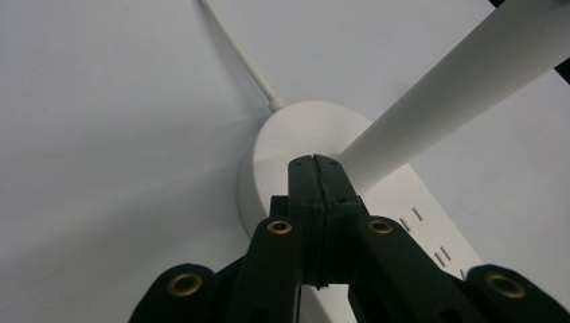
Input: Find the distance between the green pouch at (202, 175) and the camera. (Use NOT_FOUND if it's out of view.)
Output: NOT_FOUND
Input: What's the depth to pixel (471, 57)?
Output: roughly 8.2 cm
Input: i need the depth for pixel (449, 255)
Output: roughly 15.4 cm
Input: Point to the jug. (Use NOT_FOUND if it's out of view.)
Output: NOT_FOUND
Input: So how far is the stem at (464, 86) from pixel (272, 257)? (Use NOT_FOUND if it's out of view.)
Output: roughly 7.5 cm
